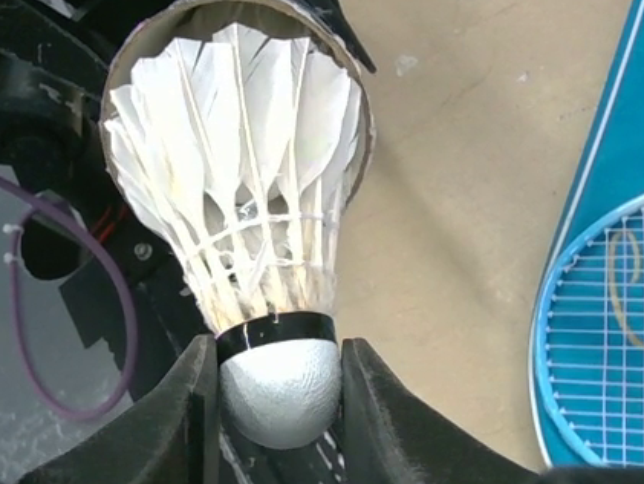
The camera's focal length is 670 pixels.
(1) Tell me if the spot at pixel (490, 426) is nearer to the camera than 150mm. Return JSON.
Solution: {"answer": false}
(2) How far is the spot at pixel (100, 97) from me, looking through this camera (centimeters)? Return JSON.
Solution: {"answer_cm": 25.8}
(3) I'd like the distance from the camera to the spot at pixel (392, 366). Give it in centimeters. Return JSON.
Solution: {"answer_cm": 41.1}
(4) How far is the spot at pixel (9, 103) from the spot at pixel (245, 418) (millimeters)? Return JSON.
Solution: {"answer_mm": 354}
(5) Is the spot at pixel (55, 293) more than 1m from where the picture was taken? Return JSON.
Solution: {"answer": false}
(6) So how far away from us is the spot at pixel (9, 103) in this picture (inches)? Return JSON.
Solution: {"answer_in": 16.2}
